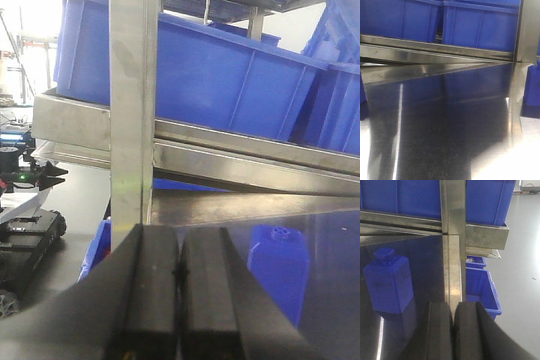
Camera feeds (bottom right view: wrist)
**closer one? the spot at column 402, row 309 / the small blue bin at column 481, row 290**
the spot at column 402, row 309

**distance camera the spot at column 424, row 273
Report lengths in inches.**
15.3 in

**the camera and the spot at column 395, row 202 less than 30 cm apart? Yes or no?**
no

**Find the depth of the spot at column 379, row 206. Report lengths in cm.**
58.6 cm

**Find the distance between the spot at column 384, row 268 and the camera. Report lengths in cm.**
26.4 cm

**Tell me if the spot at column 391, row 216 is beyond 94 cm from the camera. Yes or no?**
no

